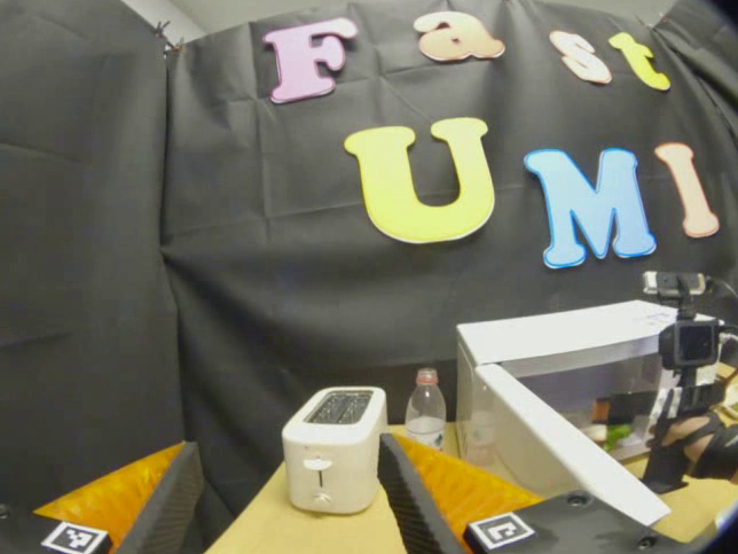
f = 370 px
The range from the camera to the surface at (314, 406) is 58.8 cm.
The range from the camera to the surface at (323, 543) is 39.7 cm.
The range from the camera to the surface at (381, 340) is 82.9 cm.
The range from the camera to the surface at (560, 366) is 44.5 cm.
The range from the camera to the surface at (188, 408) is 84.8 cm.
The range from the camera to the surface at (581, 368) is 45.3 cm.
